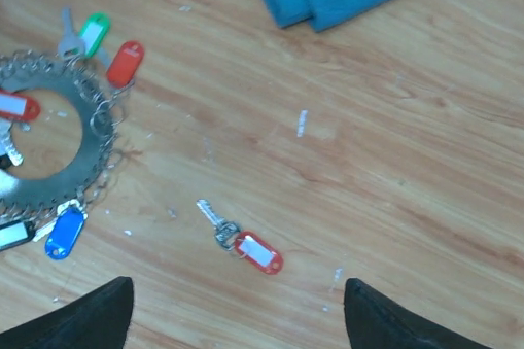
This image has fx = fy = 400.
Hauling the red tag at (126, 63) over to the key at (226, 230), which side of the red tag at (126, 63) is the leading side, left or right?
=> right
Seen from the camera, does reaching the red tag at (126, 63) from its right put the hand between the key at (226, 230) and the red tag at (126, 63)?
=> yes
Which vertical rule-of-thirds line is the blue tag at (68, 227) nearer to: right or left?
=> left
